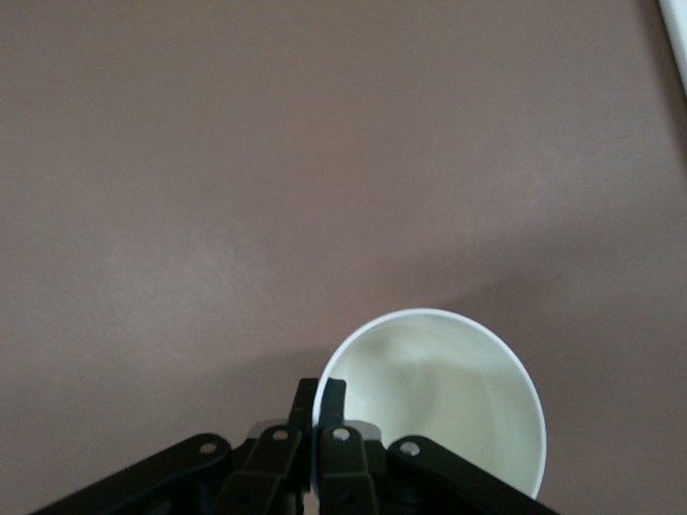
### does point 335,435 exceed 0.073 m in distance from the camera
(yes/no)
Yes

### does point 512,443 exceed 0.1 m in distance from the camera
(yes/no)
Yes

### does point 96,200 exceed 0.2 m in distance from the camera
(yes/no)
Yes

### does point 422,486 exceed 0.043 m in distance from the camera
(yes/no)
Yes

### does point 439,128 exceed 0.2 m in distance from the camera
(yes/no)
Yes

### does point 28,385 exceed 0.66 m in distance from the camera
(yes/no)
No

